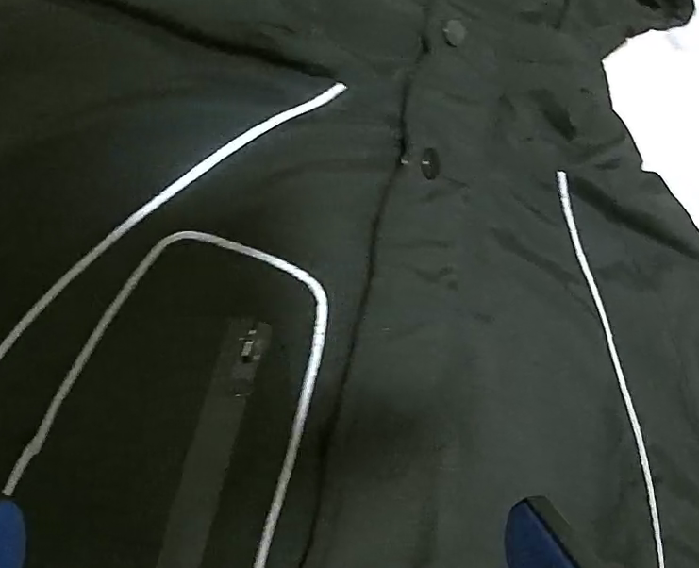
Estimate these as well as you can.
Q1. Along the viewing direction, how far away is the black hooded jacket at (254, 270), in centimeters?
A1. 22.5cm

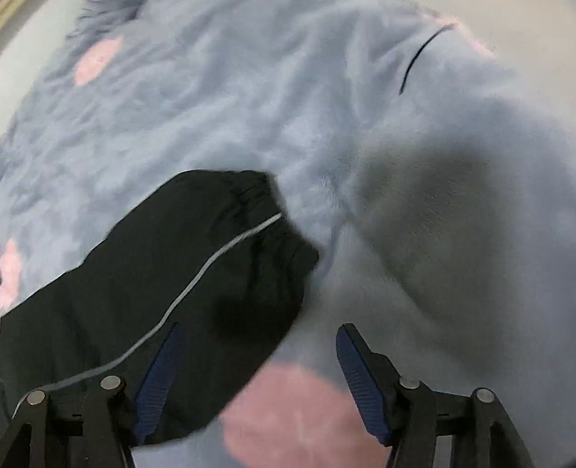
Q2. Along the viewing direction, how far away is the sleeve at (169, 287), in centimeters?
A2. 20.0cm

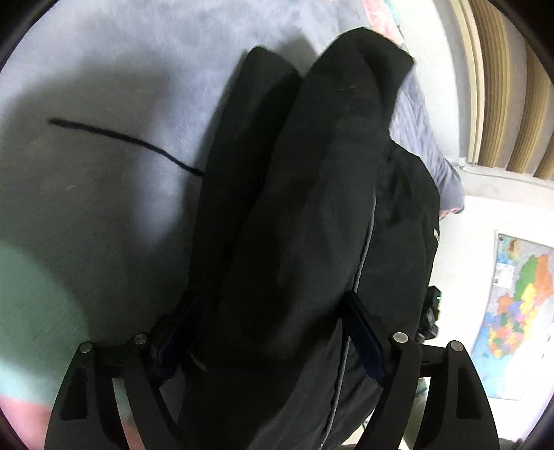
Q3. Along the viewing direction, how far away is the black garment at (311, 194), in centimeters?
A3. 8.6cm

